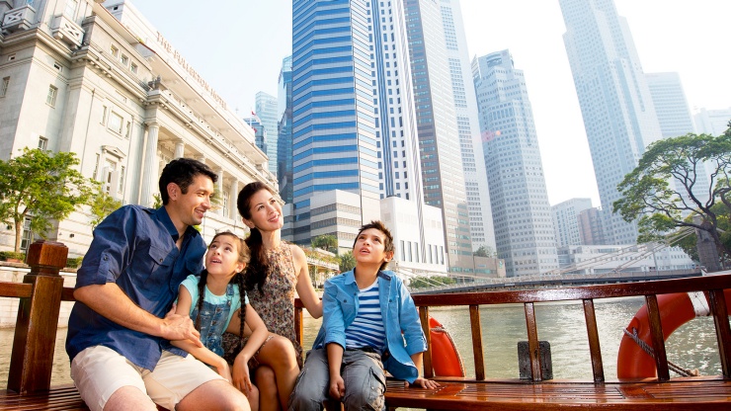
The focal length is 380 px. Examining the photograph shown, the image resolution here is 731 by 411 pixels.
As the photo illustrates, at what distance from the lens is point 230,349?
2.19 m

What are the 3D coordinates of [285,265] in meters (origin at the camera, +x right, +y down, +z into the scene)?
(-0.55, 0.41, 2.62)

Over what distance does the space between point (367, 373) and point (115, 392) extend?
1.15 meters

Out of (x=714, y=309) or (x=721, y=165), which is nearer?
(x=714, y=309)

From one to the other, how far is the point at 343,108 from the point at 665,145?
51448 mm

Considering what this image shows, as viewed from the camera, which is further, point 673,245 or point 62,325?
point 673,245

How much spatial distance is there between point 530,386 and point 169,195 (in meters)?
2.37

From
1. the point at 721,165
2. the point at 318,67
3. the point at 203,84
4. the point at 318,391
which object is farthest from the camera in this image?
the point at 318,67

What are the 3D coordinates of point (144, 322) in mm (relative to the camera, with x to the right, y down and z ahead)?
(-998, 529, 1704)

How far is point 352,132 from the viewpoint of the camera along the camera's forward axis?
67.8 meters

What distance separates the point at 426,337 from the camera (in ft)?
9.00

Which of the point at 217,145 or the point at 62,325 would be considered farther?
the point at 217,145

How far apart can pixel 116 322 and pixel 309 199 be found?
64344 millimetres

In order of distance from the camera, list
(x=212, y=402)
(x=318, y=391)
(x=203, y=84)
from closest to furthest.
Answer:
(x=212, y=402) < (x=318, y=391) < (x=203, y=84)

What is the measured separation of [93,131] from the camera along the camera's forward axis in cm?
2105

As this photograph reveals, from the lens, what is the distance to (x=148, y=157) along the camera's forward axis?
80.4 feet

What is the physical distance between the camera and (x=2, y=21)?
20.6 metres

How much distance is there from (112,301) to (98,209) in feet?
61.8

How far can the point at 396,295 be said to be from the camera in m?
2.47

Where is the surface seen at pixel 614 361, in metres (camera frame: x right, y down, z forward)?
(5.11, 3.19, 7.72)

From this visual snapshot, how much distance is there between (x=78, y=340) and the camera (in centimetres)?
171

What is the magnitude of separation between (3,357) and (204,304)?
9.88 meters

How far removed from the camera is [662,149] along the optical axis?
27.1 m
